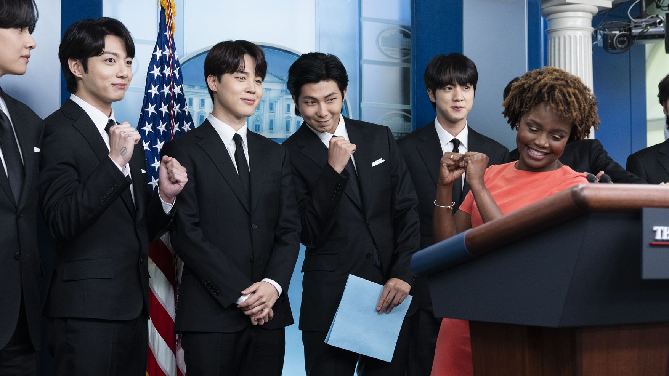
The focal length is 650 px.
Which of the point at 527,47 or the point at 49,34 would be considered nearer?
the point at 49,34

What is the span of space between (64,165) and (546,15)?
149 inches

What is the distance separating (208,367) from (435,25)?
2.93 meters

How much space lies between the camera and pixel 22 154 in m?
2.08

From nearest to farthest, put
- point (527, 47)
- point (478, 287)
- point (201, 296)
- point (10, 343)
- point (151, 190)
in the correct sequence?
point (478, 287) < point (10, 343) < point (201, 296) < point (151, 190) < point (527, 47)

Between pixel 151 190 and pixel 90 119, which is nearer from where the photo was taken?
pixel 90 119

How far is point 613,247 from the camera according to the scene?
93cm

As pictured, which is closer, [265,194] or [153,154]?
[265,194]

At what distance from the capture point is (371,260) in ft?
8.84

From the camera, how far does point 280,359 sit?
2514mm

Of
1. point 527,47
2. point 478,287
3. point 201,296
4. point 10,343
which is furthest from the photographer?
point 527,47

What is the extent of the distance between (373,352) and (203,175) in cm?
95

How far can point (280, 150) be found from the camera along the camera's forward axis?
2658mm

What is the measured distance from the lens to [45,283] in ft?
9.29

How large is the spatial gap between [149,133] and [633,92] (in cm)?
478

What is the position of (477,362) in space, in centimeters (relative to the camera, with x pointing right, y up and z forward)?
(27, -33, 121)

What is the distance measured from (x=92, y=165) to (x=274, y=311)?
847 mm

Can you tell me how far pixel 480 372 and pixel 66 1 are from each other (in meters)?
2.86

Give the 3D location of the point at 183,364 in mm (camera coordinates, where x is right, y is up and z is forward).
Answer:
(-692, -805, 2968)

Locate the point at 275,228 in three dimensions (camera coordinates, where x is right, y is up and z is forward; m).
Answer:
(-0.23, -0.16, 2.56)

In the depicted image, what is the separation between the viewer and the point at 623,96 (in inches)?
239

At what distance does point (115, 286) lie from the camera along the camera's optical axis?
7.18 ft

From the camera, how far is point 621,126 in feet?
19.8
